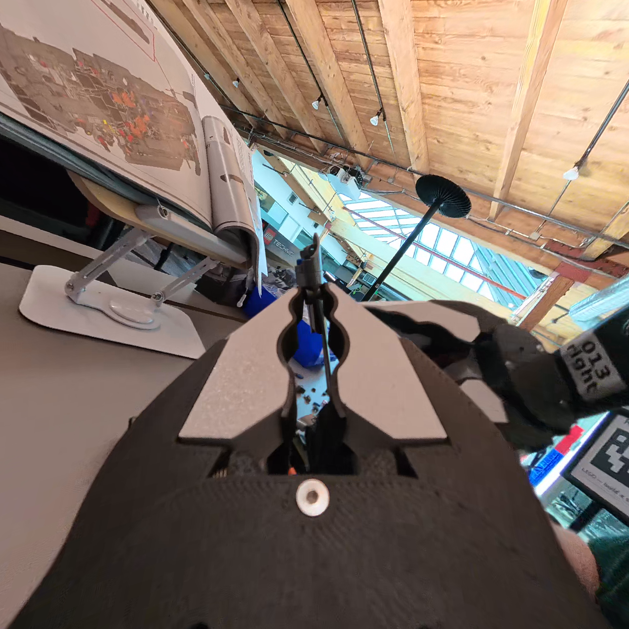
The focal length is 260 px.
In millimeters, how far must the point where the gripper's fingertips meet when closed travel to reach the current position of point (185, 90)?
358

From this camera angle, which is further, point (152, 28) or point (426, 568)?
point (152, 28)

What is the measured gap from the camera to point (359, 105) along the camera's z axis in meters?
4.033

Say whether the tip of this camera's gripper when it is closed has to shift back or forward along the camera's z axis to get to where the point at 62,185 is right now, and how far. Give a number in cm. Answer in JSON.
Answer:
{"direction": "forward", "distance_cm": 74.3}

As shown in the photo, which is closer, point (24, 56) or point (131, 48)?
point (24, 56)

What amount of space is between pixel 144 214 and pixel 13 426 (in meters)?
0.211

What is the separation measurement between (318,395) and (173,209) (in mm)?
467

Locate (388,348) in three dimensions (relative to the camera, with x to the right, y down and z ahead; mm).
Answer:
(25, 12, 90)

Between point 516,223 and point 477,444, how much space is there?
5.002m

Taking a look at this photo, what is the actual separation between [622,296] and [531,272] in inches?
56.96

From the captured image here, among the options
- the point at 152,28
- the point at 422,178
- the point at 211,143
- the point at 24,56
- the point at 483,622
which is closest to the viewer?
the point at 483,622

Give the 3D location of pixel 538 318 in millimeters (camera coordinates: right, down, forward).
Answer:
(3019, 55, 3563)

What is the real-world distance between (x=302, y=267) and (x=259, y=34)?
551.5cm

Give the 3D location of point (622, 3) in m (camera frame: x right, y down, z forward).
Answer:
(1.931, -1.949, 1.652)

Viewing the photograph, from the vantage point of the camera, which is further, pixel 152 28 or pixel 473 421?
pixel 152 28

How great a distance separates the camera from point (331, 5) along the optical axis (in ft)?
9.461

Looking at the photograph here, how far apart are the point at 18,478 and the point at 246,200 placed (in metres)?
0.369

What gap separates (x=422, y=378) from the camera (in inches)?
3.09

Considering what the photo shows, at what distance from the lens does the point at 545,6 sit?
5.473 feet

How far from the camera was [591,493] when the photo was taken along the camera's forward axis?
2.781 ft

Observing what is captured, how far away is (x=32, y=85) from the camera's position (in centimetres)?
18.5

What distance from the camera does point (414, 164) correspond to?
3938 millimetres

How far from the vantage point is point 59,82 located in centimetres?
20.0

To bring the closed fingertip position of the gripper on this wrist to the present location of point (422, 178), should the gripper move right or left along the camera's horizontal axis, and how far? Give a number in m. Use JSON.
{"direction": "right", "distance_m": 0.726}

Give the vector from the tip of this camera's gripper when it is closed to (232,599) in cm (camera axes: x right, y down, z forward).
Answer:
(-1.2, 5.7, -11.3)

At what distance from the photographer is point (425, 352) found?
20.4 cm

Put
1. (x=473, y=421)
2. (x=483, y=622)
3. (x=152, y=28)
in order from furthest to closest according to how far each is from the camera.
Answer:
(x=152, y=28) > (x=473, y=421) > (x=483, y=622)
